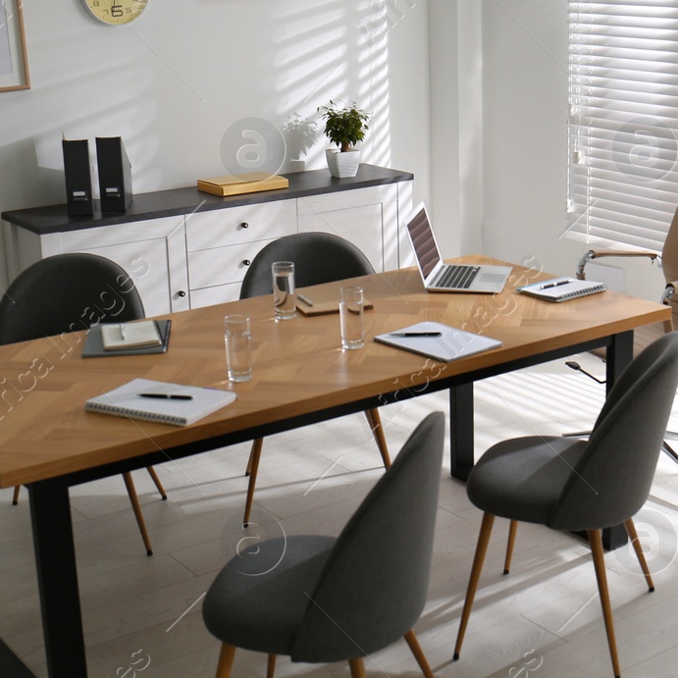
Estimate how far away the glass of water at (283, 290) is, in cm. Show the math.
Edge pixels: (282, 261), (285, 319)
Physical size ≈ 18.0 cm
Apparent size = √((285 - 282)² + (319 - 261)²) = 58 px
Focal length ≈ 1240 px
Depth = focal length × physical size / apparent size = 1240 × 18.0 / 58 = 384.8 cm
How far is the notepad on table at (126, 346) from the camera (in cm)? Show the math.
Edge pixels: (84, 342), (169, 336)
Physical size ≈ 24.9 cm
Apparent size = √((169 - 84)² + (342 - 336)²) = 85 px
Depth = focal length × physical size / apparent size = 1240 × 24.9 / 85 = 363.2 cm
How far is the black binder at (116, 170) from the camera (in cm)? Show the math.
Edge pixels: (112, 137), (117, 212)
Physical size ≈ 32.3 cm
Apparent size = √((117 - 112)² + (212 - 137)²) = 75 px
Depth = focal length × physical size / apparent size = 1240 × 32.3 / 75 = 534.0 cm
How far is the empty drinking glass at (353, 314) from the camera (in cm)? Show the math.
Edge pixels: (352, 285), (352, 349)
Physical size ≈ 18.7 cm
Apparent size = 349 - 285 = 64 px
Depth = focal length × physical size / apparent size = 1240 × 18.7 / 64 = 362.3 cm
